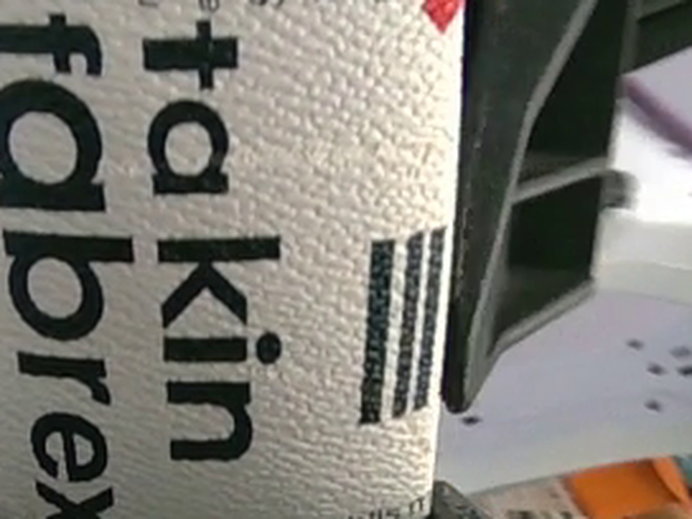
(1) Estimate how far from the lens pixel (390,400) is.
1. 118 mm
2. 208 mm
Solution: 1
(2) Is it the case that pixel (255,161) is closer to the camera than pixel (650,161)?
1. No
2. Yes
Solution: 2
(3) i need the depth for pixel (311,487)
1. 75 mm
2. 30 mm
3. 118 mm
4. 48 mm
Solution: 3
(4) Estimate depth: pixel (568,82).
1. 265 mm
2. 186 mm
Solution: 2
